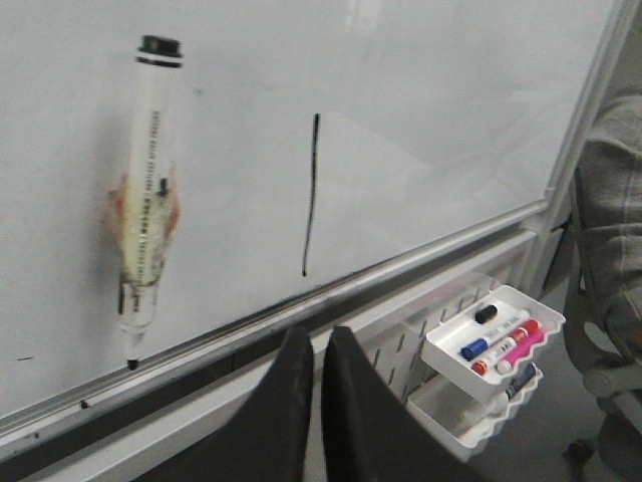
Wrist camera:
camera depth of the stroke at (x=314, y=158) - 0.278 metres
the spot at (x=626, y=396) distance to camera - 0.760 metres
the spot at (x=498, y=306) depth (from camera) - 0.630 metres
